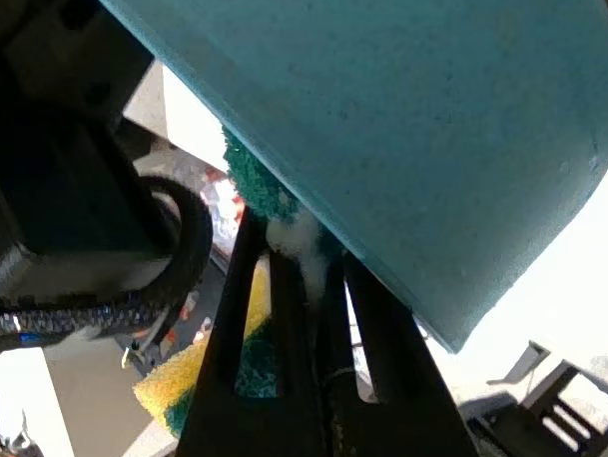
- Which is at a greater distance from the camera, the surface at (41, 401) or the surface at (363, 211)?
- Out of the surface at (41, 401) and the surface at (363, 211), the one further from the camera is the surface at (41, 401).
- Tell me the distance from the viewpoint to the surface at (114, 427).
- The surface at (114, 427) has a depth from the camera of 162.5 cm.
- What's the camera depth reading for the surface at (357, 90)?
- Seen from the camera, the surface at (357, 90) lies at a depth of 11.2 cm.
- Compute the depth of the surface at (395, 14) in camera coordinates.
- The camera sees the surface at (395, 14) at a depth of 11.0 cm.
